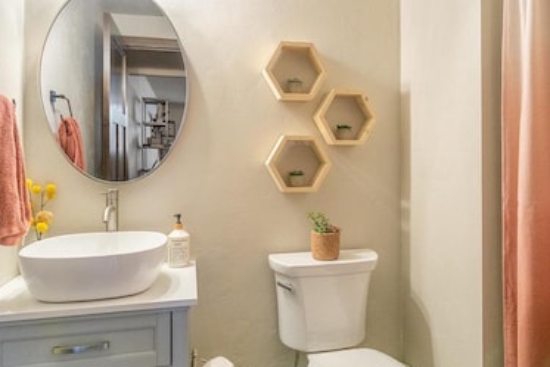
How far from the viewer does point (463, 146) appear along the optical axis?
1476 millimetres

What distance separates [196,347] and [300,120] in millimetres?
1086

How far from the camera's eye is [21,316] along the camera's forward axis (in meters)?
1.24

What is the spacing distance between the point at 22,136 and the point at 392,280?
5.56 ft

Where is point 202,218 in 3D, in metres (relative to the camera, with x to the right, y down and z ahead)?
(-0.30, 0.15, 1.84)

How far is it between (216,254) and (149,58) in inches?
34.5

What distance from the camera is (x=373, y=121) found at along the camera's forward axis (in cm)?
187

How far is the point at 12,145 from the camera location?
51.7 inches

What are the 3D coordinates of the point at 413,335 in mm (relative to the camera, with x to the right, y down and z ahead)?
(647, 696, 1896)

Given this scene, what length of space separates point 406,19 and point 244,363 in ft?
5.71

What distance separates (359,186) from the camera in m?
1.95

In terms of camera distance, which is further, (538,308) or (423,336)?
(423,336)

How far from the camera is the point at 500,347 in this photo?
141 cm

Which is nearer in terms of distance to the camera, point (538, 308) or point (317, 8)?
point (538, 308)

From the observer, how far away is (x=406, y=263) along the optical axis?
1.95 m

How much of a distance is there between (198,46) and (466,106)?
1.13m

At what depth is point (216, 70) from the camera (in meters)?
1.82

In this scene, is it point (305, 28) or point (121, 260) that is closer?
point (121, 260)

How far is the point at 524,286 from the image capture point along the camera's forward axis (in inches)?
47.0

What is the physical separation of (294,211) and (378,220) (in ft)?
1.37

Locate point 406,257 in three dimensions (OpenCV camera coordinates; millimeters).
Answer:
(633, 348, 1945)
